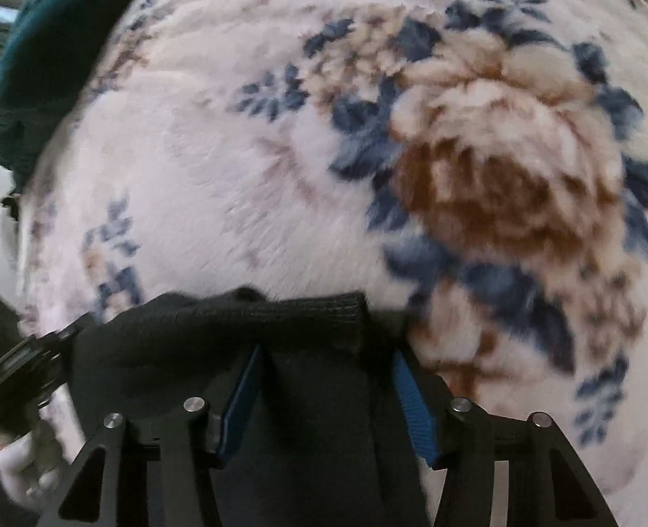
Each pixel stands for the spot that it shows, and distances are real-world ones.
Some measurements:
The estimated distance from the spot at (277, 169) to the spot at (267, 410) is 4 in.
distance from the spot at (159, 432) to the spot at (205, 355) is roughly 2 in
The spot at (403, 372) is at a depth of 4 in.
